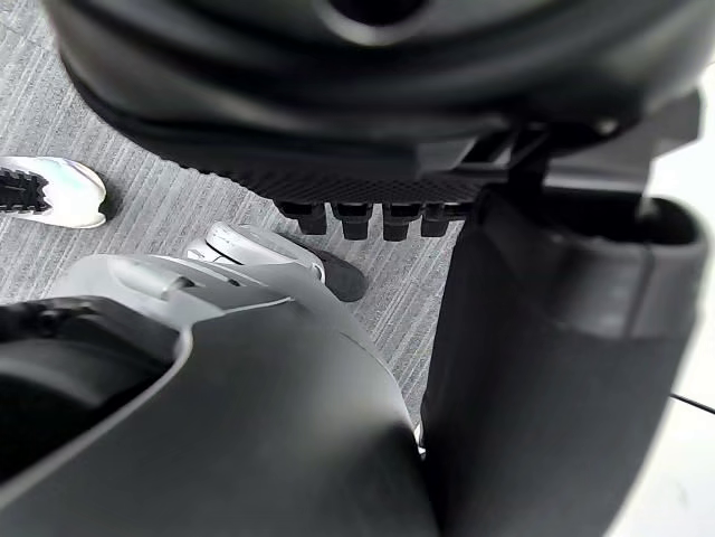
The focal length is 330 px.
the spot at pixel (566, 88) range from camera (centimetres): 4.4
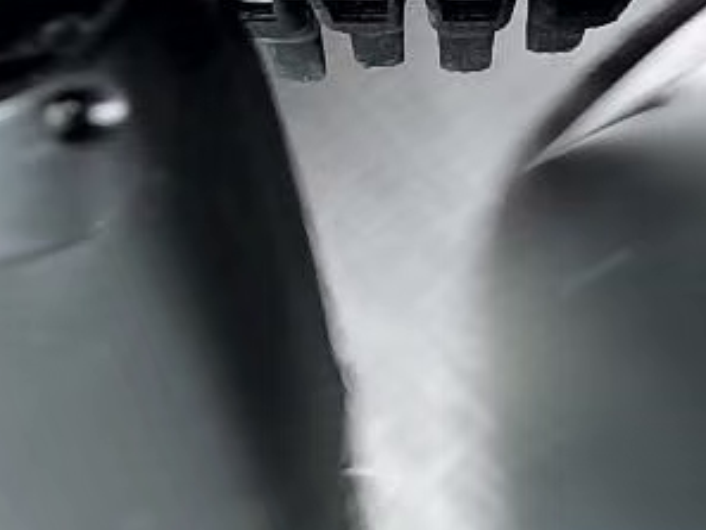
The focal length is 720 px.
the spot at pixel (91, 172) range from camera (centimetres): 4.8
